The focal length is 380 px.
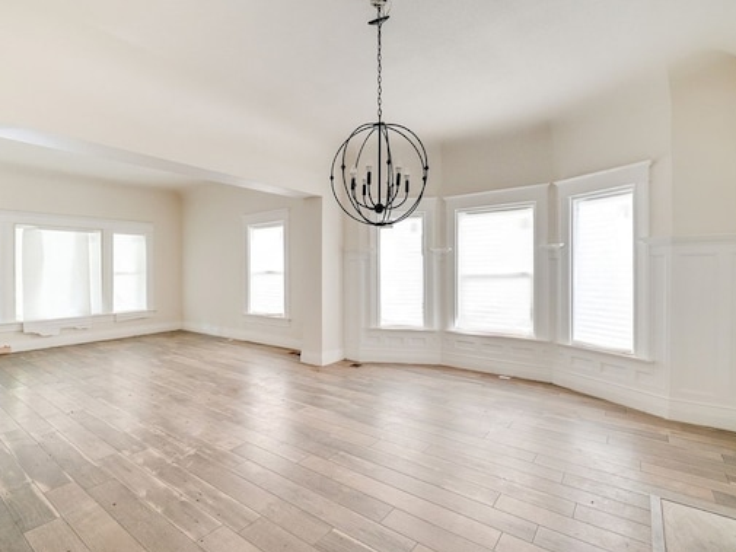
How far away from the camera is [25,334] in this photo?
19.1 feet

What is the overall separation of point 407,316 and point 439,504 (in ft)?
10.6

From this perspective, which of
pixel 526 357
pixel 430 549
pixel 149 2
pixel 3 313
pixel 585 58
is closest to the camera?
pixel 430 549

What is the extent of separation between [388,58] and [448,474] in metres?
3.07

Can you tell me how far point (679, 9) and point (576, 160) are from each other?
5.70 ft

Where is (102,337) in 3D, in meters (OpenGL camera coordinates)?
(-4.93, -1.13, -6.75)

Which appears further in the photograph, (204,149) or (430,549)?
(204,149)

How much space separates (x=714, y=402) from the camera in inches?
131

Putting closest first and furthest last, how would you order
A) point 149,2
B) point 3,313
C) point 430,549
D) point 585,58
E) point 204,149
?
point 430,549 < point 149,2 < point 585,58 < point 204,149 < point 3,313

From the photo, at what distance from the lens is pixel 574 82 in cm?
348

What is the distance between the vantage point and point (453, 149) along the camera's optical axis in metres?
5.06

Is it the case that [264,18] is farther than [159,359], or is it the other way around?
[159,359]

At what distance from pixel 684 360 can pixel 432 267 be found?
2715mm

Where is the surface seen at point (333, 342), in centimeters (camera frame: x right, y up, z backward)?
(-51, -96, -537)

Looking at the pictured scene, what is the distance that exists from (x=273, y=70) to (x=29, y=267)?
578 centimetres

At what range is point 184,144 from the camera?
3.49m

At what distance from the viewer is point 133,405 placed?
359cm

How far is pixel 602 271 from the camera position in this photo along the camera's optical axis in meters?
4.03

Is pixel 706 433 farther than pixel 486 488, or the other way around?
pixel 706 433

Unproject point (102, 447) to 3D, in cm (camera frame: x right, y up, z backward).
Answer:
(-201, -130, -275)

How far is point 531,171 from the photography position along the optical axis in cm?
456

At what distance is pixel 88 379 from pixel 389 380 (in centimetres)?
363

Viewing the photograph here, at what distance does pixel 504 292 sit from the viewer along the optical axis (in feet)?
15.7
